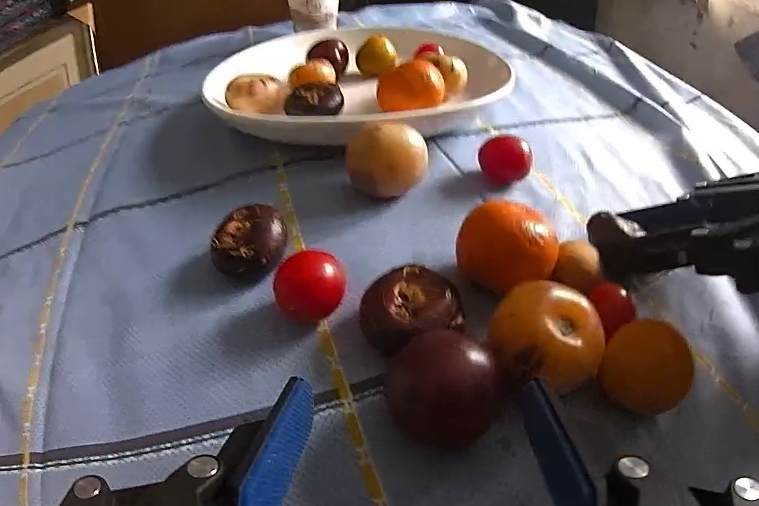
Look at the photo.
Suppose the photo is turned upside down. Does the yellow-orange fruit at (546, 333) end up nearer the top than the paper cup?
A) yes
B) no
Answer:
A
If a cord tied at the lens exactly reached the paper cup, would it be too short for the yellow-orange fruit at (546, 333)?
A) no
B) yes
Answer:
A
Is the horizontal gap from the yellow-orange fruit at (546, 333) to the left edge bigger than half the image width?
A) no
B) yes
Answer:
B
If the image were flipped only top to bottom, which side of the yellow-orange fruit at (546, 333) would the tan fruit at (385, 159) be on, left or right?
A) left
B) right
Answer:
A
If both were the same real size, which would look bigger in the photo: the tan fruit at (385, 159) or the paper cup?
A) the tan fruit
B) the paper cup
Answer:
A
